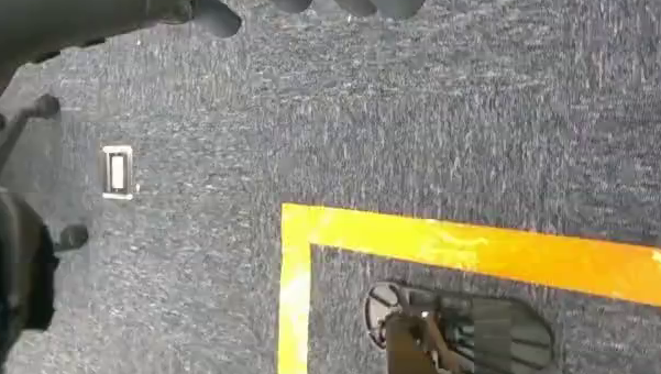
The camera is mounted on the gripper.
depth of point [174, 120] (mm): 901
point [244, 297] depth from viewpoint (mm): 836
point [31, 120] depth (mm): 1180
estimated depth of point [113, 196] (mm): 1021
